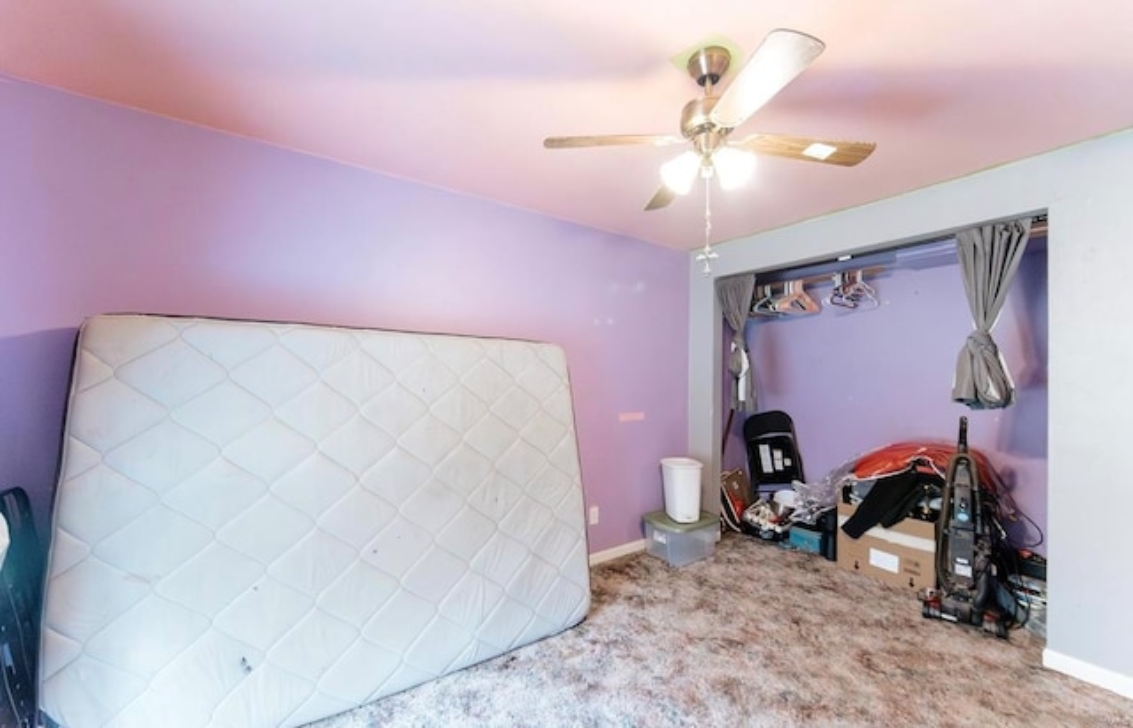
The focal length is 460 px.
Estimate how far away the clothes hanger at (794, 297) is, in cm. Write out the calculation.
Endpoints: (773, 303), (819, 303)
Actual size ≈ 37.9 cm
Size in the image = 819 − 773 = 46 px
Distance from the camera = focal length × actual size ÷ size in the image = 460 × 37.9 ÷ 46 = 379.0 cm
